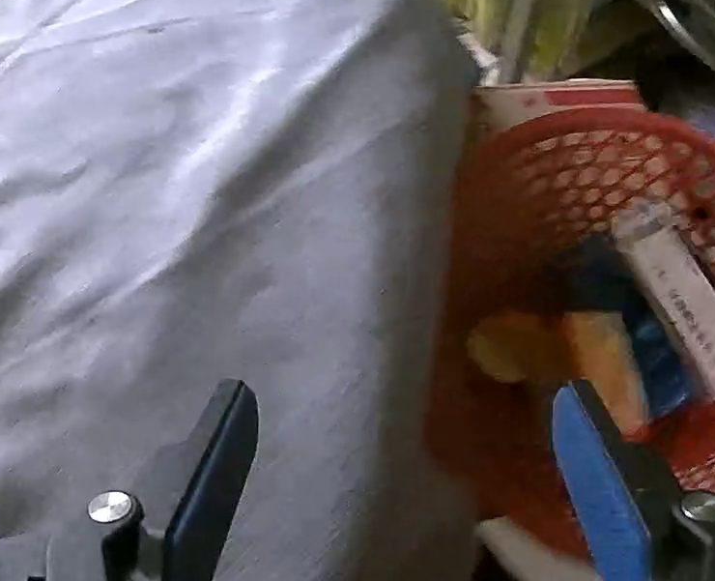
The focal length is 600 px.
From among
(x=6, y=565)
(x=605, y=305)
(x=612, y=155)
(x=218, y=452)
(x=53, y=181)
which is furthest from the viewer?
(x=605, y=305)

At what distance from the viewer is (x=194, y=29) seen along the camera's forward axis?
0.826ft

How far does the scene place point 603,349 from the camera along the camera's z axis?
1.051 ft

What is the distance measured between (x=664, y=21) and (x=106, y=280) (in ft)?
1.72

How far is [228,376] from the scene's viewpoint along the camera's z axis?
0.19 metres

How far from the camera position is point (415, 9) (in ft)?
0.80

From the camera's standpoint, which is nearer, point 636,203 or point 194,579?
point 194,579

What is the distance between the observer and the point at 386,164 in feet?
0.70

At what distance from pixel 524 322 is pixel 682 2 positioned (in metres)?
0.38

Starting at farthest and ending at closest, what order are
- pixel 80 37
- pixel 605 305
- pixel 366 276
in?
pixel 605 305 > pixel 80 37 > pixel 366 276

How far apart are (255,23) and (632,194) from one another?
240 millimetres

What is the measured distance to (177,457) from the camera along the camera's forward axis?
0.10 meters

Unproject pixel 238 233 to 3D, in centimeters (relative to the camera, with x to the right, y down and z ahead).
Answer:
(-4.2, -2.0, 20.6)

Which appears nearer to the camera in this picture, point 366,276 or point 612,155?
point 366,276

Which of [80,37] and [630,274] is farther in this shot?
[630,274]

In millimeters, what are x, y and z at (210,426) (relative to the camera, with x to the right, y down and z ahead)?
(-28, 26, 107)

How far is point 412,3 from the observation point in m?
0.24

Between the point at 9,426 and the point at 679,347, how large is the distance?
0.34 metres

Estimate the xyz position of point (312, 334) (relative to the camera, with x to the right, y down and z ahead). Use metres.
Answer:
(-0.015, 0.014, 0.192)

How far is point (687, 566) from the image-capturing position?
0.07 metres

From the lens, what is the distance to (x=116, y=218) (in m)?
0.21

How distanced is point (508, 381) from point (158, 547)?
30.0 cm

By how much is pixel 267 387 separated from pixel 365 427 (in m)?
0.03
